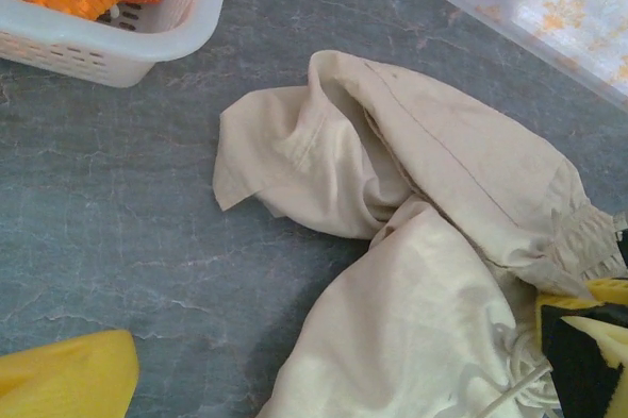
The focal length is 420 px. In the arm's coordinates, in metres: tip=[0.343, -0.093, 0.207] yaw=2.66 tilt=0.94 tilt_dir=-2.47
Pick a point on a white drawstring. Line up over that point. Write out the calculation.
White drawstring: pixel (508, 396)
Spot straight below the gripper: (192, 347)
Offset right in the picture ≈ 0.196 m
Offset up in the picture ≈ -0.032 m
Picture right, in the arm's axes = (cos(yaw), sin(yaw)) = (cos(2.66), sin(2.66)) = (-0.886, 0.463)
Picture up, in the arm's axes = (-sin(yaw), cos(yaw)) = (-0.463, -0.886)
Move = offset right × picture right + offset up × picture up = 0.196 × (-0.886, 0.463) + (-0.032) × (-0.463, -0.886) = (-0.159, 0.119) m
Target = tip + move = (0.343, -0.093) + (-0.159, 0.119) = (0.184, 0.026) m
Distance to move = √((-0.159)² + 0.119²) = 0.199 m
Lined up already (within 0.02 m)? 0.199 ≥ 0.02, so no
